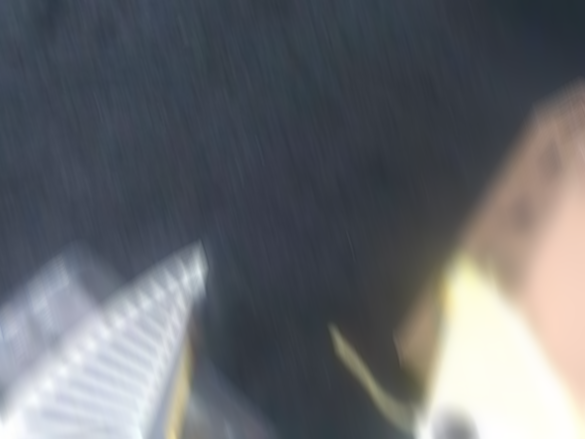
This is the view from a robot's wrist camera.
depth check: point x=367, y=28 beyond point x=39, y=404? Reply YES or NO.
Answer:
YES
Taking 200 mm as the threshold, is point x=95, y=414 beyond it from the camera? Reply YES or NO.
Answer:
NO
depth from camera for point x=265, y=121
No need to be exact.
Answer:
Approximately 197 mm.
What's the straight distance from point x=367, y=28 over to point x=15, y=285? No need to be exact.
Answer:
That's roughly 176 mm.
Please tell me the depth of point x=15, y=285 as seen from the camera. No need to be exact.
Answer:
The depth is 148 mm.
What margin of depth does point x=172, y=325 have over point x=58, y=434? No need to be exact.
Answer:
Depth difference is 31 mm.
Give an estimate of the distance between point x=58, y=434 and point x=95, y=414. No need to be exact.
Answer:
Looks like 7 mm.
